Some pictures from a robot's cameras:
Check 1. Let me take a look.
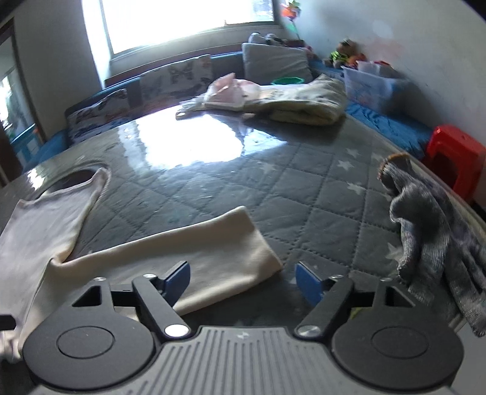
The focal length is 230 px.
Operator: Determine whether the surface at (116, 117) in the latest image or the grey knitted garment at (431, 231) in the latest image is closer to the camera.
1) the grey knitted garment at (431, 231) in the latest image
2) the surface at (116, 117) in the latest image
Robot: 1) the grey knitted garment at (431, 231) in the latest image
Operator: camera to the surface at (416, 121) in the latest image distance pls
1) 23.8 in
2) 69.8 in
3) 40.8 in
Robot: 3) 40.8 in
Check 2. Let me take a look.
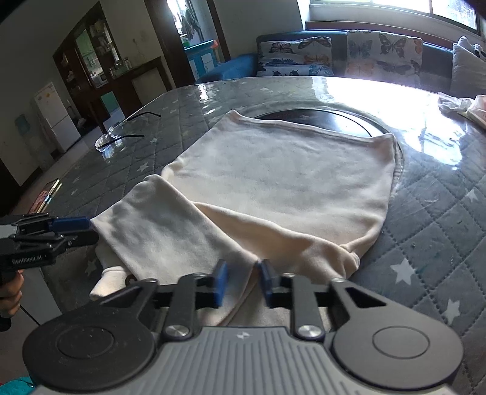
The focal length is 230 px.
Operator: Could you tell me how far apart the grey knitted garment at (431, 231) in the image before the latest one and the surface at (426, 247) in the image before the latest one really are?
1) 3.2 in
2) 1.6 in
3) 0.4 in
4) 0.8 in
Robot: 4) 0.8 in
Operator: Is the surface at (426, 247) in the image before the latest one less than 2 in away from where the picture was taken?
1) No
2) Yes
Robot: 1) No
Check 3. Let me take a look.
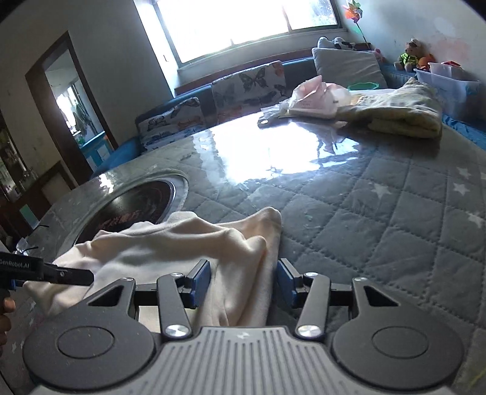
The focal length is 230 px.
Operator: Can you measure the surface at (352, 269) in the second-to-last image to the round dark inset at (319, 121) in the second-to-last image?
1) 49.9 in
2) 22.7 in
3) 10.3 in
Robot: 3) 10.3 in
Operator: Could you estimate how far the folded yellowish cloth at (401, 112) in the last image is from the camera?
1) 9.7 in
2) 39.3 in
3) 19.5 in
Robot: 1) 9.7 in
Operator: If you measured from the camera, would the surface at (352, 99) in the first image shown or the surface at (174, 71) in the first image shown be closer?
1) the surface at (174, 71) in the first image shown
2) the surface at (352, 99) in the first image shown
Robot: 2) the surface at (352, 99) in the first image shown
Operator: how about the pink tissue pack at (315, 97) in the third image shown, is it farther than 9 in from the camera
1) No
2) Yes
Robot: 2) Yes
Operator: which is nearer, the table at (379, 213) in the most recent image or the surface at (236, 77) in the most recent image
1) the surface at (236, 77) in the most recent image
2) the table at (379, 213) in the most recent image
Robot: 2) the table at (379, 213) in the most recent image
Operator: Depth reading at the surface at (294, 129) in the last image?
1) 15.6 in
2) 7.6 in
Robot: 1) 15.6 in
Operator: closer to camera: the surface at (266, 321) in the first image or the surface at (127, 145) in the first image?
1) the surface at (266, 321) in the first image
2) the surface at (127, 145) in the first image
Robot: 1) the surface at (266, 321) in the first image
